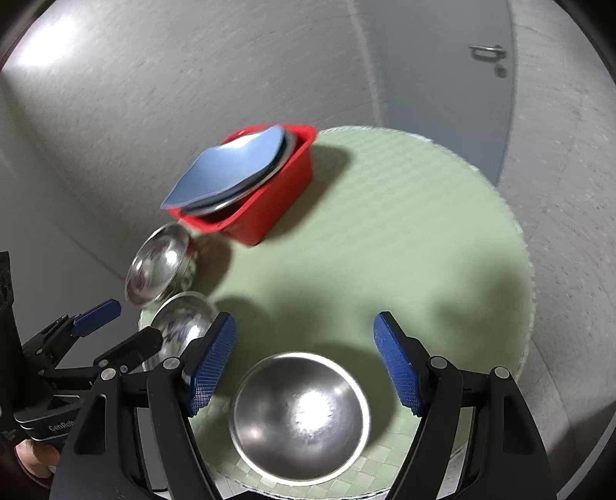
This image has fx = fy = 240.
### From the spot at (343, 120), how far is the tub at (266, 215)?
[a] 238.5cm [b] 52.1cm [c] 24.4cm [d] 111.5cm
[d]

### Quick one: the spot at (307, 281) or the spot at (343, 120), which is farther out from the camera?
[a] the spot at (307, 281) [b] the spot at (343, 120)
[b]

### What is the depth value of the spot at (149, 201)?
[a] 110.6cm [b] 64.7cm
[a]

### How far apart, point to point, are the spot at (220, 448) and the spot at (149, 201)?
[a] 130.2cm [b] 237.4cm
[a]

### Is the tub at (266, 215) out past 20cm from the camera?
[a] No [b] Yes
[b]

